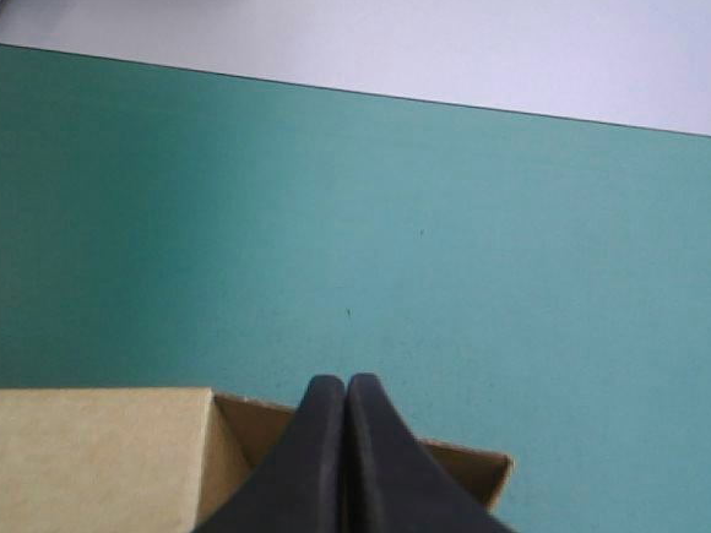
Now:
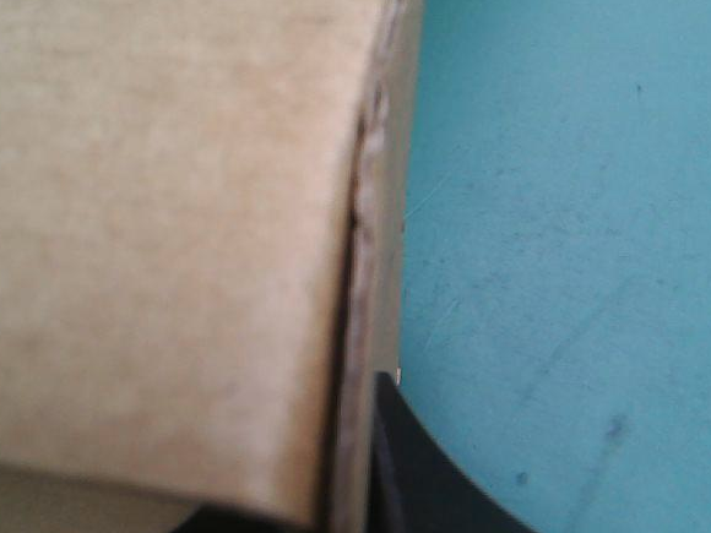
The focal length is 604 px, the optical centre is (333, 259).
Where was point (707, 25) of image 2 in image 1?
[378, 263]
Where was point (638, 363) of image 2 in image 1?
hidden
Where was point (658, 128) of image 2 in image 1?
[365, 336]
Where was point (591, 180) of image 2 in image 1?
hidden
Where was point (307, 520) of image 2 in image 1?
on the gripper
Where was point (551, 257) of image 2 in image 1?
hidden
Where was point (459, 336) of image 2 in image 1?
hidden
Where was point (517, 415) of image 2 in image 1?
out of view
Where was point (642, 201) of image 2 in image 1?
hidden
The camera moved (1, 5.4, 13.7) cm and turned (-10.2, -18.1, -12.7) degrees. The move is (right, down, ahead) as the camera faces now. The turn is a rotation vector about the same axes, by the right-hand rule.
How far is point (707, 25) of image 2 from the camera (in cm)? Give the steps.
Match in image 1: (378, 263)
Lens distortion: small
With the camera's turn undone = (378, 263) rotated by (10.2, 18.1, 12.7) degrees = (593, 184)
Shift in y = 184 - 25 = 159 px
Pixels from centre = 184 - 259 = -75 px
Depth = (focal length · move down - pixels from centre · move ahead) / shift = (604 · 5.4 - (-75) · 13.7) / 159 = (3261.6 - (-1027.5)) / 159 = 4289.1 / 159 = 27.0 cm
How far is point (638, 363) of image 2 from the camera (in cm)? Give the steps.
Match in image 1: hidden, so can't triangulate
Estimated depth ≈ 22.4 cm
